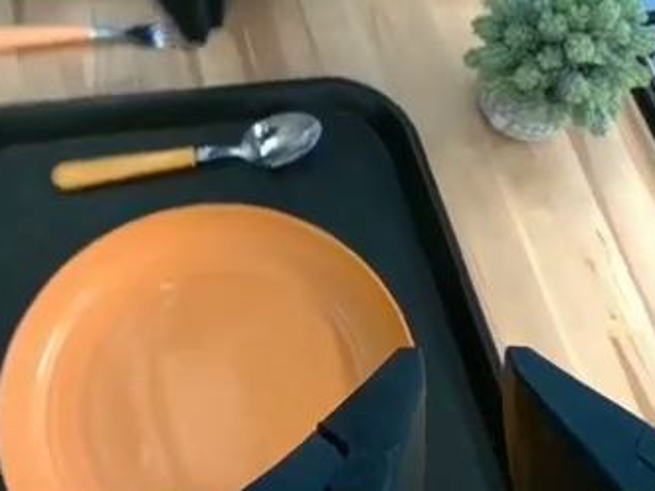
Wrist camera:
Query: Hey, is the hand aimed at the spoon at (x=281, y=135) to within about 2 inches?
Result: no
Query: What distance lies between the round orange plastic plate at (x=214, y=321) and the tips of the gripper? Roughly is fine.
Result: Looks like 14 inches.
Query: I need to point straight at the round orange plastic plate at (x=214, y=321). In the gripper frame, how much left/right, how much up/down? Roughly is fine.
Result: It's 6 inches to the left and 5 inches down in the gripper's frame.
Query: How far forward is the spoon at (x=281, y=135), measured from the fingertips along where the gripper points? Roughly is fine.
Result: Approximately 16 inches.
